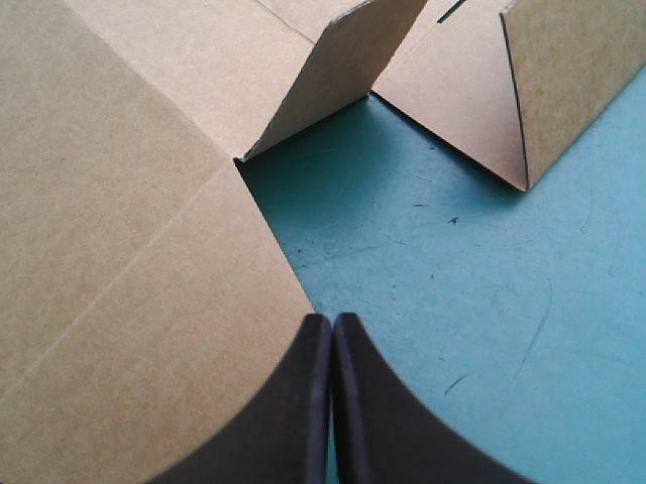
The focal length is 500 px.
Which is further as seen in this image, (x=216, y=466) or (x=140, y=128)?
(x=140, y=128)

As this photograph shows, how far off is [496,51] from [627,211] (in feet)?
0.37

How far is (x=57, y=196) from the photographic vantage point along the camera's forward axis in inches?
9.49

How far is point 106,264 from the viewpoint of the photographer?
0.23 metres

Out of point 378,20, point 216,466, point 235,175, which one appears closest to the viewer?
point 216,466

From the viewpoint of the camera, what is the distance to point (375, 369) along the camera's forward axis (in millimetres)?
91

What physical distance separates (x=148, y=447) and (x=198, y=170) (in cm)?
12.2

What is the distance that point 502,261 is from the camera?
0.25 m

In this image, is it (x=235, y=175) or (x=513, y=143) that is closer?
(x=235, y=175)

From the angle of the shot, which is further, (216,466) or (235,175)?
(235,175)

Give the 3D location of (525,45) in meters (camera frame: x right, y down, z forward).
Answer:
(0.081, -0.069, 0.201)

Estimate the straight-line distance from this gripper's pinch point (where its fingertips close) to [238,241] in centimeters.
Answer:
11.6

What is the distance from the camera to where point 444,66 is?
0.29 metres

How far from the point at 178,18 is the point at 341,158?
0.418ft

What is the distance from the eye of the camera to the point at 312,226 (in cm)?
25.9

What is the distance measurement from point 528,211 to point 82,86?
9.30 inches

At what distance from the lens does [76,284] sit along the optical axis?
22.9 centimetres

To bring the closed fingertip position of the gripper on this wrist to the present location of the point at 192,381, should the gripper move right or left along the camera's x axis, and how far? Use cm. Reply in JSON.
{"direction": "left", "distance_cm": 5.8}

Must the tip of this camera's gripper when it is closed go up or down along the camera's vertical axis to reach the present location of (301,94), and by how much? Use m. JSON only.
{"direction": "up", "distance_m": 0.087}

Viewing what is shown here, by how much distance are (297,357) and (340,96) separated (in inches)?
7.35

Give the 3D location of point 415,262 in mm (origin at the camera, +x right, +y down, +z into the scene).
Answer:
(47, 22, 249)

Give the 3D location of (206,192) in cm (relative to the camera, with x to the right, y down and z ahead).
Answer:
(-5.4, -1.2, 23.3)

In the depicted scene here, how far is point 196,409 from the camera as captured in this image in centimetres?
21.7

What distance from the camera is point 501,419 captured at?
22.0cm

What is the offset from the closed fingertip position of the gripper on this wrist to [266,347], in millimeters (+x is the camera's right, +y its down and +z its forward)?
(-26, 25, 100)

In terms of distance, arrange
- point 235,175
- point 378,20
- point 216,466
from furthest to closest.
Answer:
point 235,175 > point 378,20 > point 216,466
